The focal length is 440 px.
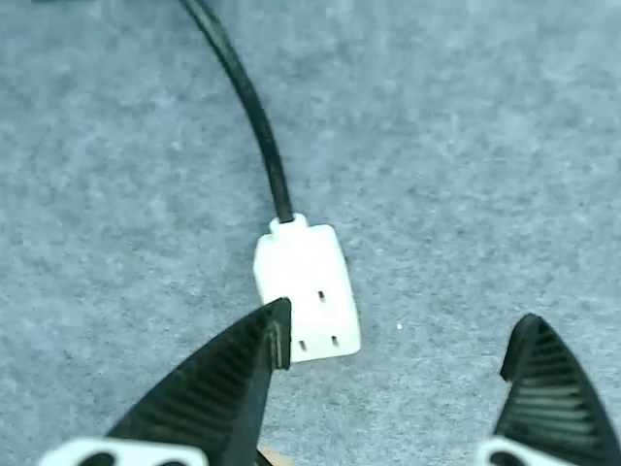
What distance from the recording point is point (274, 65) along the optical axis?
0.138 metres

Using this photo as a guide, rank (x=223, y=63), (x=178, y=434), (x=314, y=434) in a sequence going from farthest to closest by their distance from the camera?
(x=314, y=434) → (x=223, y=63) → (x=178, y=434)

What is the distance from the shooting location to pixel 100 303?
177mm

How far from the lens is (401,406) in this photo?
0.647 ft

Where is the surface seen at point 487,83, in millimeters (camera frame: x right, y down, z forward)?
(52, -48, 140)

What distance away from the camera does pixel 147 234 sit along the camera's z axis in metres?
0.165

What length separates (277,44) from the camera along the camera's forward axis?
5.38 inches

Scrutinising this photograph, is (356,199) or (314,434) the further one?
(314,434)

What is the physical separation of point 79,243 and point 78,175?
0.027m

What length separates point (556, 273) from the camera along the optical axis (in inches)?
6.44

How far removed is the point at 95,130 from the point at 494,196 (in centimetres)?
13.8

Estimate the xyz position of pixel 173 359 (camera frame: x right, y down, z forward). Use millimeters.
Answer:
(-65, 54, 189)

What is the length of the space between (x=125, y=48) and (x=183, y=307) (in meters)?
0.096

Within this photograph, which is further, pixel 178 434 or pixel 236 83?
pixel 236 83

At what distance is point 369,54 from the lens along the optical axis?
138 mm

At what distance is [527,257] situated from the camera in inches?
6.35

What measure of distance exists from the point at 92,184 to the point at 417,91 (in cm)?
11.8
